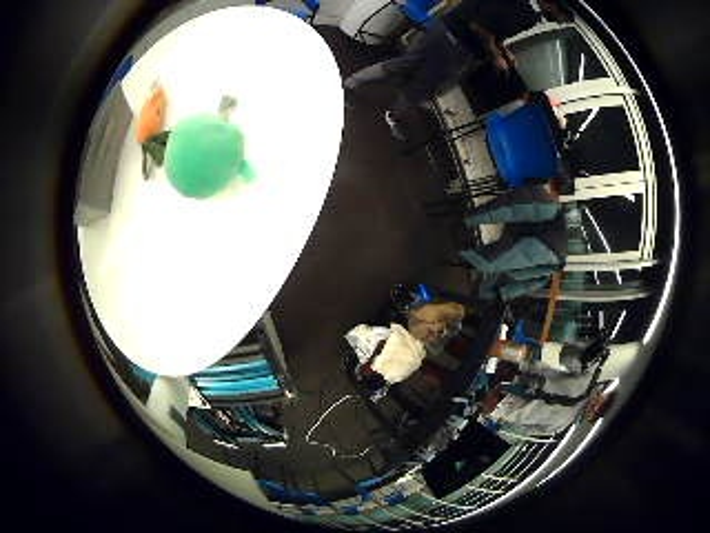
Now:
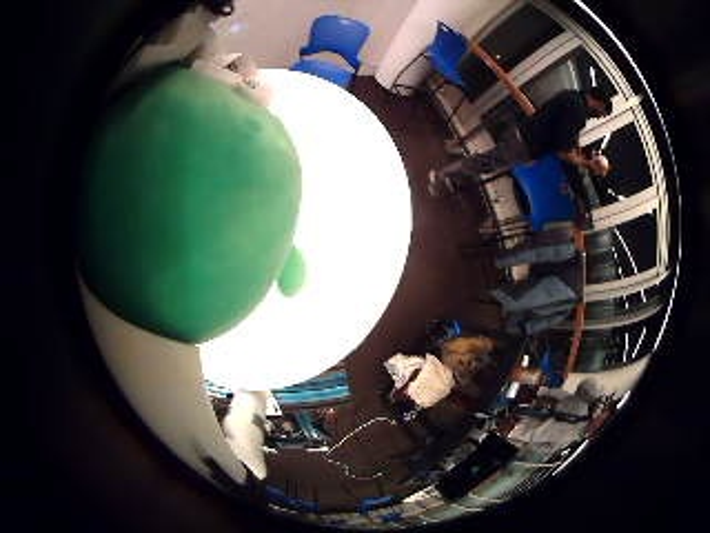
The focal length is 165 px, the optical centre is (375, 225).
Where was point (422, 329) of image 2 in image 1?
[386, 296]
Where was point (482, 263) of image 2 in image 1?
[450, 223]
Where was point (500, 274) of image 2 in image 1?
[468, 236]
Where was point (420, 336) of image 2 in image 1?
[383, 304]
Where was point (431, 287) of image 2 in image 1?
[394, 249]
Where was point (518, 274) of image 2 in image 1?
[488, 236]
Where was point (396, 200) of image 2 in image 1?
[318, 106]
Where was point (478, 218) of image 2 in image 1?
[445, 178]
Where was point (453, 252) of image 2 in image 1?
[418, 210]
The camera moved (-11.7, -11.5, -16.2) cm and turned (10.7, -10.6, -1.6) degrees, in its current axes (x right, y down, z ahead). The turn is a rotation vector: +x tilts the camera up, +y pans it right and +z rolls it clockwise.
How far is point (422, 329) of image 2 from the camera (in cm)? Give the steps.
Match in image 1: (386, 296)
Lens distortion: too large to triangulate
Depth ~ 123.1 cm
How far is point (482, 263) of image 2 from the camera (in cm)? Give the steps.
Match in image 1: (450, 223)
Lens distortion: too large to triangulate
Depth ~ 168.5 cm
